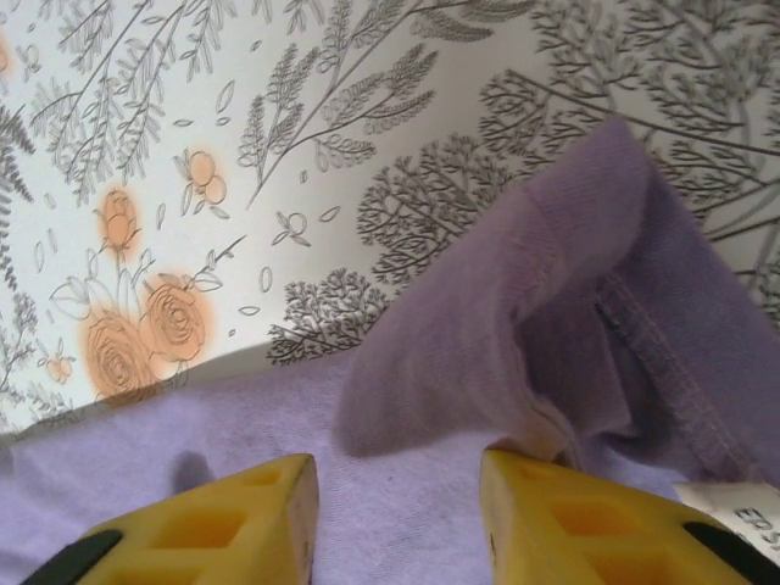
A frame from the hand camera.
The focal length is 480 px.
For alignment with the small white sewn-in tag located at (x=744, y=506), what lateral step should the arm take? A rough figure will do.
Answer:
0.06 metres right
